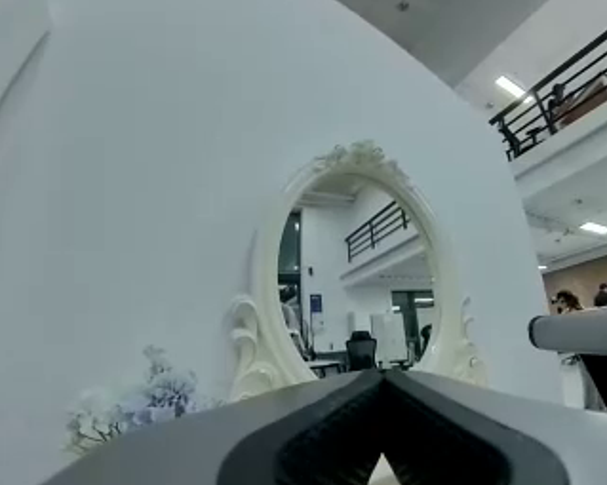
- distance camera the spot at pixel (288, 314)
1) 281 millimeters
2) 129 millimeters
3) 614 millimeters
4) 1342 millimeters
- 3) 614 millimeters
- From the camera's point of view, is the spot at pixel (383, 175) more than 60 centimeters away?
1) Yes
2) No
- 1) Yes
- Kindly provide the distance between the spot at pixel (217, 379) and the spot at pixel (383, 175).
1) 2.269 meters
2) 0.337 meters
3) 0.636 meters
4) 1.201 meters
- 3) 0.636 meters
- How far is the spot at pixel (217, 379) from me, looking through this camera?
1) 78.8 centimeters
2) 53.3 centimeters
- 2) 53.3 centimeters
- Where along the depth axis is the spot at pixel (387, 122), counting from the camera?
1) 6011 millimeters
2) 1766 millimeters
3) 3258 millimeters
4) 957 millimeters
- 4) 957 millimeters
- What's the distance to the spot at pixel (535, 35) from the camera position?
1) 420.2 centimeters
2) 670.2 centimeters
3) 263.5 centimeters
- 3) 263.5 centimeters
